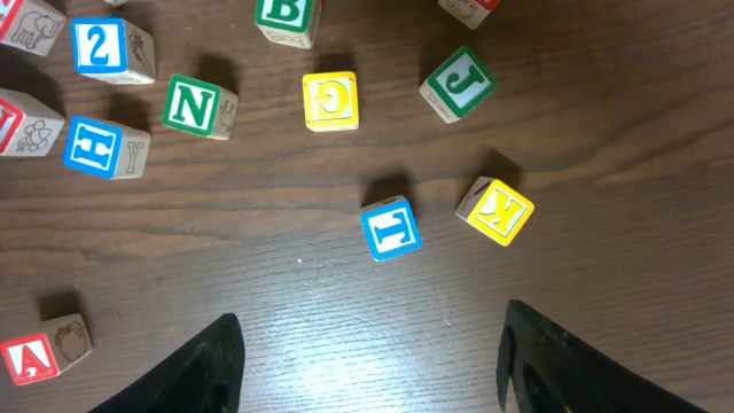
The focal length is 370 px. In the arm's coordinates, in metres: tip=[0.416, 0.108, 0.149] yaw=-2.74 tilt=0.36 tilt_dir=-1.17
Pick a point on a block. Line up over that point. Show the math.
Block: at (460, 85)
Where the gripper would land: (364, 241)
Error right in the picture ≈ 0.054 m
Error up in the picture ≈ 0.096 m
Picture right, in the arm's axes = (cos(yaw), sin(yaw)) = (cos(-2.74), sin(-2.74)) = (-0.920, -0.391)
Picture up, in the arm's axes = (-sin(yaw), cos(yaw)) = (0.391, -0.920)
Move = error right × picture right + error up × picture up = 0.054 × (-0.920, -0.391) + 0.096 × (0.391, -0.920) = (-0.012, -0.109) m
Target = tip + move = (0.416, 0.108) + (-0.012, -0.109) = (0.404, -0.001) m
Distance to move = √((-0.012)² + (-0.109)²) = 0.110 m
Lined up to begin with (within 0.02 m)? 0.110 ≥ 0.02, so no
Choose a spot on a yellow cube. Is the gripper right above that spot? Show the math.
Yellow cube: at (329, 87)
Where the gripper would land: (364, 241)
Error right in the picture ≈ -0.020 m
Error up in the picture ≈ 0.093 m
Picture right, in the arm's axes = (cos(yaw), sin(yaw)) = (cos(-2.74), sin(-2.74)) = (-0.920, -0.391)
Picture up, in the arm's axes = (-sin(yaw), cos(yaw)) = (0.391, -0.920)
Move = error right × picture right + error up × picture up = -0.020 × (-0.920, -0.391) + 0.093 × (0.391, -0.920) = (0.055, -0.078) m
Target = tip + move = (0.416, 0.108) + (0.055, -0.078) = (0.471, 0.030) m
Distance to move = √(0.055² + (-0.078)²) = 0.095 m
Lined up (within 0.02 m)? 0.095 ≥ 0.02, so no
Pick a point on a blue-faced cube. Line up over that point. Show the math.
Blue-faced cube: at (388, 218)
Where the gripper would land: (364, 241)
Error right in the picture ≈ 0.014 m
Error up in the picture ≈ 0.019 m
Picture right, in the arm's axes = (cos(yaw), sin(yaw)) = (cos(-2.74), sin(-2.74)) = (-0.920, -0.391)
Picture up, in the arm's axes = (-sin(yaw), cos(yaw)) = (0.391, -0.920)
Move = error right × picture right + error up × picture up = 0.014 × (-0.920, -0.391) + 0.019 × (0.391, -0.920) = (-0.005, -0.023) m
Target = tip + move = (0.416, 0.108) + (-0.005, -0.023) = (0.411, 0.085) m
Distance to move = √((-0.005)² + (-0.023)²) = 0.024 m
Lined up to begin with (within 0.02 m)? 0.024 ≥ 0.02, so no
